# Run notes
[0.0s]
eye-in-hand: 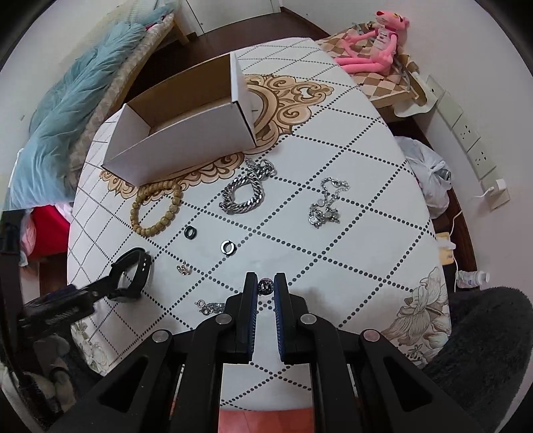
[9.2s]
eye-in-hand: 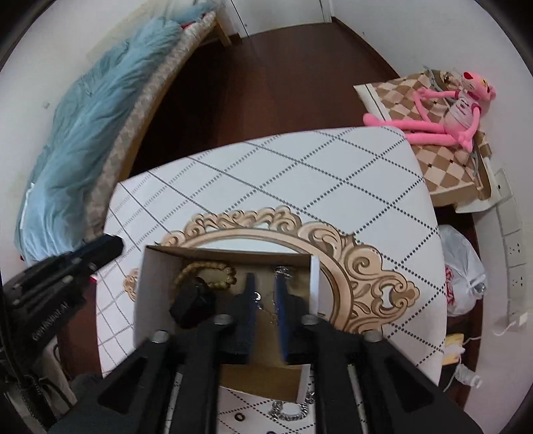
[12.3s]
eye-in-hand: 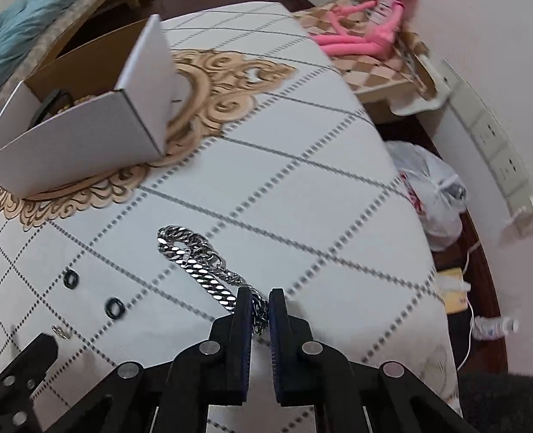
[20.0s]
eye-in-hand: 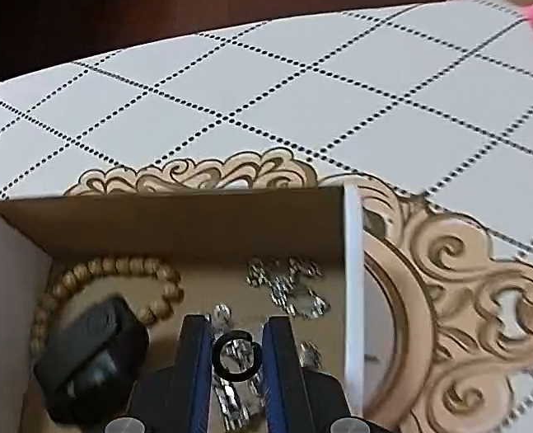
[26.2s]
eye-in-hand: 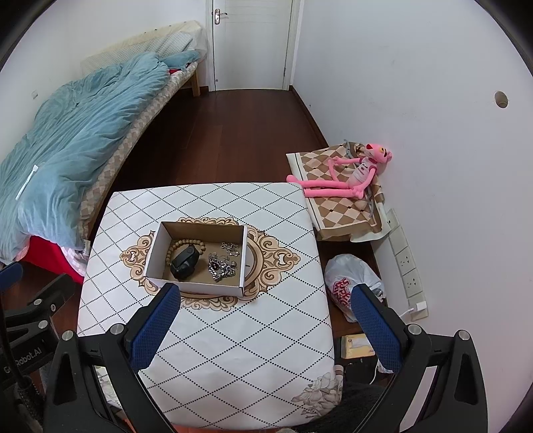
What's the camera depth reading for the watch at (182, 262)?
36.2 cm.

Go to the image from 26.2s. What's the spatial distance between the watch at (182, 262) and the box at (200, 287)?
6.1 cm.

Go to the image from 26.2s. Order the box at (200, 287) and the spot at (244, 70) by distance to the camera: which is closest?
The box at (200, 287).

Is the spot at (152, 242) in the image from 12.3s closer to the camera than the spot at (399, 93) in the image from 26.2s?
Yes.

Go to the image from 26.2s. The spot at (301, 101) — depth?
177.1 cm.

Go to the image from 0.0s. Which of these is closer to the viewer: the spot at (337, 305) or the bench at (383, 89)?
The spot at (337, 305).

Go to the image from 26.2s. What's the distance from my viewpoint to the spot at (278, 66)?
180.1 cm.

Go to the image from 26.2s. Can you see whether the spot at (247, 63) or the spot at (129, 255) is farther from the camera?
The spot at (247, 63).

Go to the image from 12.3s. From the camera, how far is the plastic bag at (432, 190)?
46.3 cm.

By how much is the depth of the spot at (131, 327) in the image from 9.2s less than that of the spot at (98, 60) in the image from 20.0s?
10.7 cm.

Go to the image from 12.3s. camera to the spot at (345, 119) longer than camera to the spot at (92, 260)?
Yes.

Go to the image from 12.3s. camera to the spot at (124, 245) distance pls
16.0 cm.

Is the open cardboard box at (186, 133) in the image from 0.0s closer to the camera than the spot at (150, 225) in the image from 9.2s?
Yes.

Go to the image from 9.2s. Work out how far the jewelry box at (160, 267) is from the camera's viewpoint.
21.8 cm.

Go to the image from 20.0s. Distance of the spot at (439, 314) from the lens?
23.4 cm.

